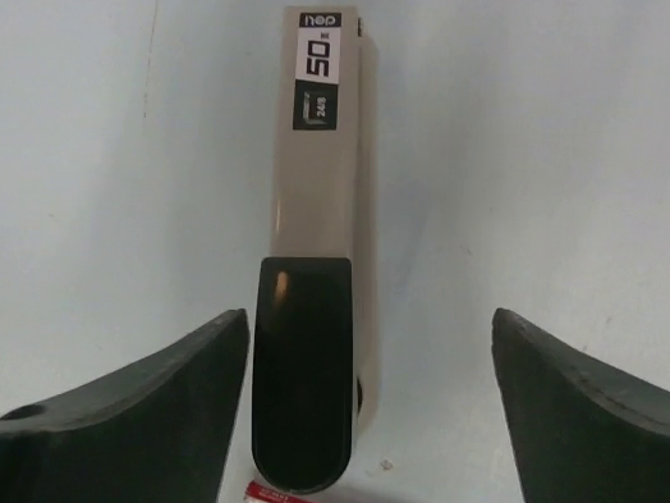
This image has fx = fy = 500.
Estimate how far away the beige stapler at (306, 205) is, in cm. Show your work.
Actual span ≈ 13.4 cm
Endpoints: (304, 492), (309, 8)
Apparent span = √((309 − 304)² + (492 − 8)²) = 484 px
Distance from the camera = focal length × actual span / apparent span = 500 × 13.4 / 484 = 13.8 cm
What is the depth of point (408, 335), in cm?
18.4
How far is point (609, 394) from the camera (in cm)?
8.3
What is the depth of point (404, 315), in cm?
18.4
